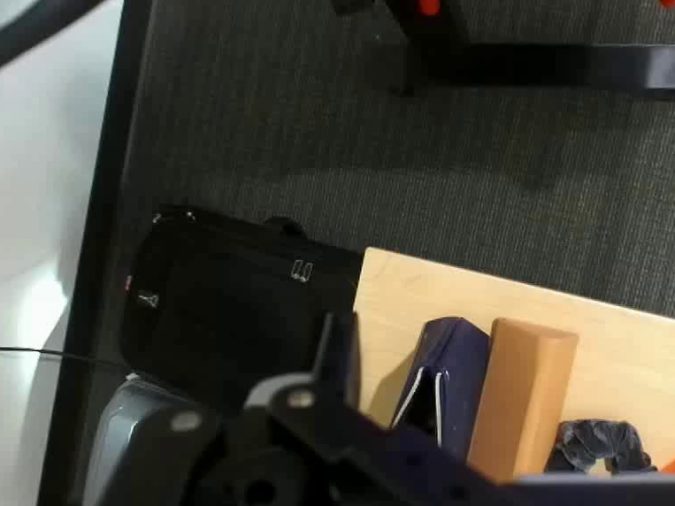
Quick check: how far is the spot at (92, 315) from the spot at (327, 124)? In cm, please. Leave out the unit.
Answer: 68
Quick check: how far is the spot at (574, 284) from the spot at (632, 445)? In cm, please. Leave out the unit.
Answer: 81
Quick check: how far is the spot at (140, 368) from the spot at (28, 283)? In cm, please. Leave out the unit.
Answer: 28
